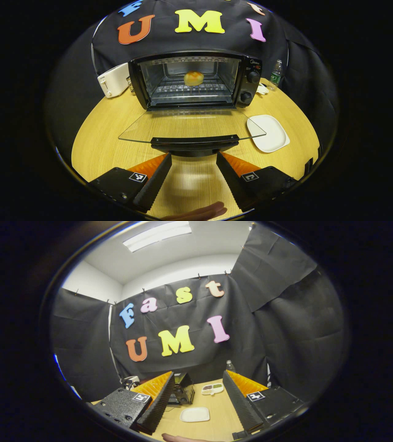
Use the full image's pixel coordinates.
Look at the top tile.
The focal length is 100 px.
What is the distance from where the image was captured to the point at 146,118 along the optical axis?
285 millimetres

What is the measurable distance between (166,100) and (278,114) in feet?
1.346

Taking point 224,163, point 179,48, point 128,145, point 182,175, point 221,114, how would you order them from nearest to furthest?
point 224,163
point 182,175
point 128,145
point 221,114
point 179,48

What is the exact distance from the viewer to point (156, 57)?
174 mm

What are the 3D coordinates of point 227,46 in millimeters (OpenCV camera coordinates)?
(237, -537, 526)

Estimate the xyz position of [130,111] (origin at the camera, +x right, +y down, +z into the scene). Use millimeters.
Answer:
(-241, -5, 313)

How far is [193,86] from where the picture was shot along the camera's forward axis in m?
0.311

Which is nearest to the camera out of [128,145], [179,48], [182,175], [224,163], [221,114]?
[224,163]

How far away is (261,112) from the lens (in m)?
0.289

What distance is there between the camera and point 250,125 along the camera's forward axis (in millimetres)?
246

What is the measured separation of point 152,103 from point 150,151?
160mm

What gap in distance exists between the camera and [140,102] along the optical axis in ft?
0.858

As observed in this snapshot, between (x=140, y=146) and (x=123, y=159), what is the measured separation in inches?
2.68

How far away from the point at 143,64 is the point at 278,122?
44.1cm

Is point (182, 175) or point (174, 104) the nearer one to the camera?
point (182, 175)

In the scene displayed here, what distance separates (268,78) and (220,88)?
68.7 cm

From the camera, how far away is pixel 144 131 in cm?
24.5

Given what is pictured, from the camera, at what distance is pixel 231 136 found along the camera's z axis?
5.33 inches

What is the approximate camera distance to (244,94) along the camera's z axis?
246 mm

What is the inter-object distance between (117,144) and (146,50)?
2.168 feet

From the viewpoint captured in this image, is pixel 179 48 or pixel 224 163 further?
pixel 179 48

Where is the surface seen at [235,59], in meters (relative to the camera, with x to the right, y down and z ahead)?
(0.096, -0.146, 0.190)
